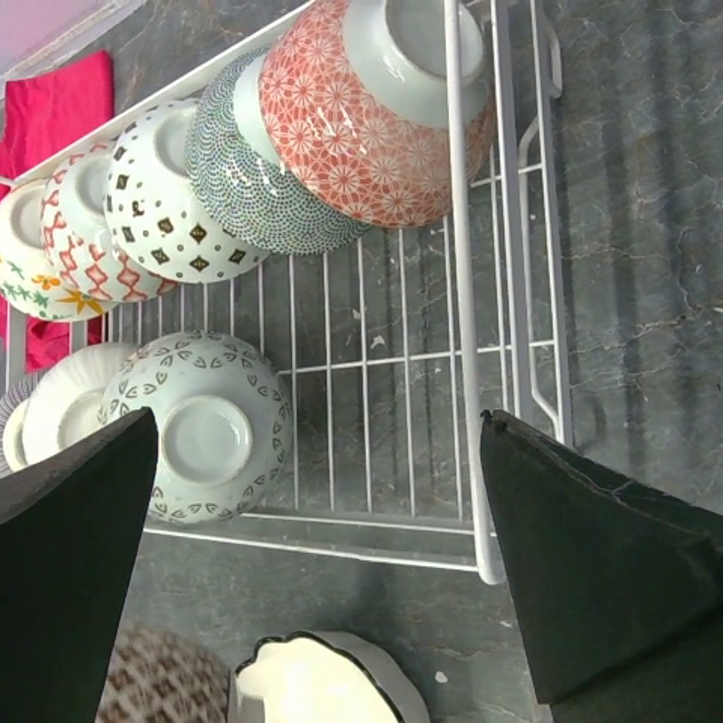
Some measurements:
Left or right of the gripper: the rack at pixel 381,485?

right

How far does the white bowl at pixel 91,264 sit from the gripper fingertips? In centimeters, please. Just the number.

28.2

